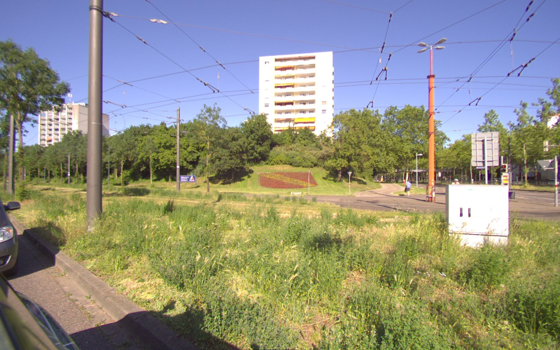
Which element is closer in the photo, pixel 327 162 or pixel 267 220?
pixel 267 220

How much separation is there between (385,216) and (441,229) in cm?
515

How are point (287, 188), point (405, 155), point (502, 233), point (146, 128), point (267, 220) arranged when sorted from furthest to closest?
1. point (405, 155)
2. point (146, 128)
3. point (287, 188)
4. point (267, 220)
5. point (502, 233)

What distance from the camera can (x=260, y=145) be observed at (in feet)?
177

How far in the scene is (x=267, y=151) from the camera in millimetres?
53044

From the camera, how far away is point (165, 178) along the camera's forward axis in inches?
2375

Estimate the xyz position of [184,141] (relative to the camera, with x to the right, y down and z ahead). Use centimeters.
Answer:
(-1711, -585, 5478)

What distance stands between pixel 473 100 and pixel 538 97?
112 ft

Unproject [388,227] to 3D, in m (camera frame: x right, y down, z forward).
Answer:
(3.56, 1.64, 9.20)

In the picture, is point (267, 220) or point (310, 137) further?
point (310, 137)

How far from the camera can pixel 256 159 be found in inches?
2155

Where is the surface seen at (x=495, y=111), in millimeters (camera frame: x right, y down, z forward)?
(40639, -11202, 53823)

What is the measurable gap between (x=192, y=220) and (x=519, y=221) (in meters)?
7.75

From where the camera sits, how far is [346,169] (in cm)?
5268

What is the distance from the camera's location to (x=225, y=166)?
4304cm

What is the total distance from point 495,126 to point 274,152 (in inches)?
1588

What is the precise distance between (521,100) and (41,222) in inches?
2318

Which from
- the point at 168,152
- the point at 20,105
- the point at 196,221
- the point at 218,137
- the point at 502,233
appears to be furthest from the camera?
the point at 168,152

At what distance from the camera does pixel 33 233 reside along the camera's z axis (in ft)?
24.3

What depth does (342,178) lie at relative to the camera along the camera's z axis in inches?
1994

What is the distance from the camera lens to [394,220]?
1083 centimetres

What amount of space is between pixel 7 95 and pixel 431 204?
26.5 metres

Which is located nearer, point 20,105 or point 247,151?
point 20,105
